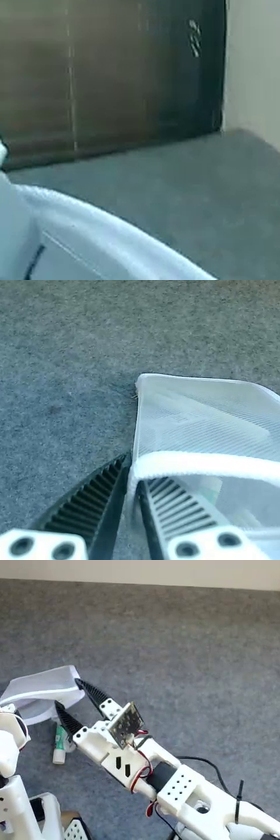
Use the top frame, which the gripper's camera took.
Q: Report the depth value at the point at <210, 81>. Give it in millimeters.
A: 712
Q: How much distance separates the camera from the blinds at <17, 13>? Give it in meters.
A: 0.611
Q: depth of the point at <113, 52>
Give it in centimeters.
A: 65.9
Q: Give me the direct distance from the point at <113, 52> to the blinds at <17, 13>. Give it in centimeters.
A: 10.4
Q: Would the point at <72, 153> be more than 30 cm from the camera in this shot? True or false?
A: True.
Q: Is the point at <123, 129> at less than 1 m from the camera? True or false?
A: True.
